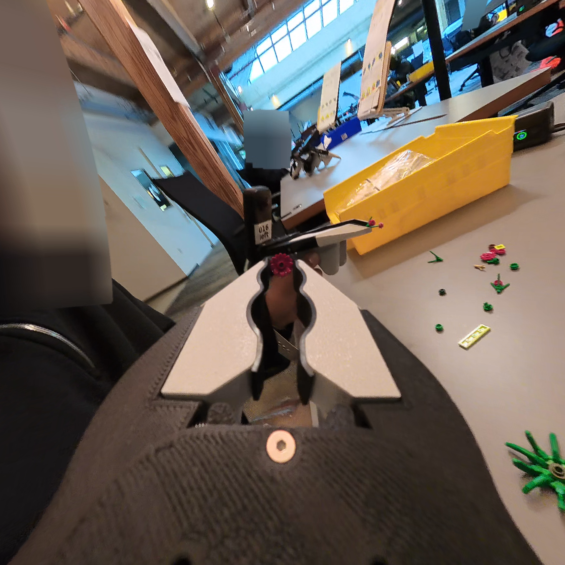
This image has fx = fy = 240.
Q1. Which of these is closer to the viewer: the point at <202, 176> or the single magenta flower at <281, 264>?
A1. single magenta flower at <281, 264>

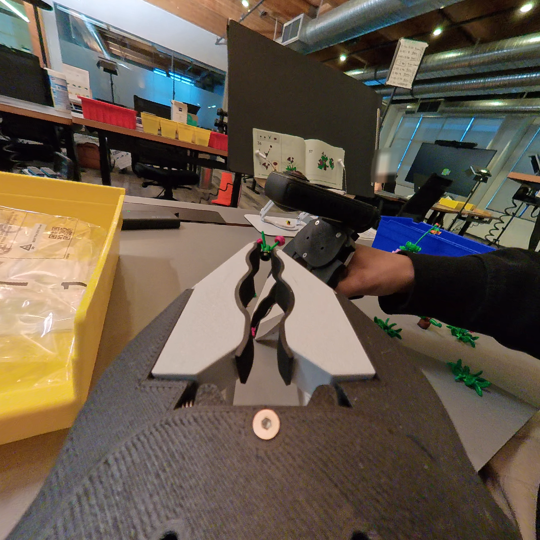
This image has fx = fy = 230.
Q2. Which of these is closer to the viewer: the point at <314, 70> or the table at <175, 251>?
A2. table at <175, 251>

